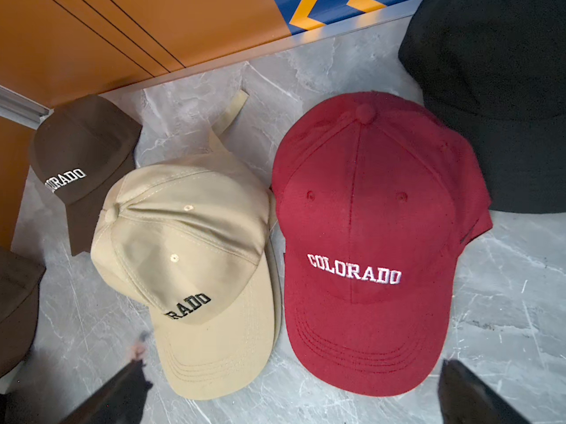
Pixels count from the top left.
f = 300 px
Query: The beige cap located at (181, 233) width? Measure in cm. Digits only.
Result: 17.2
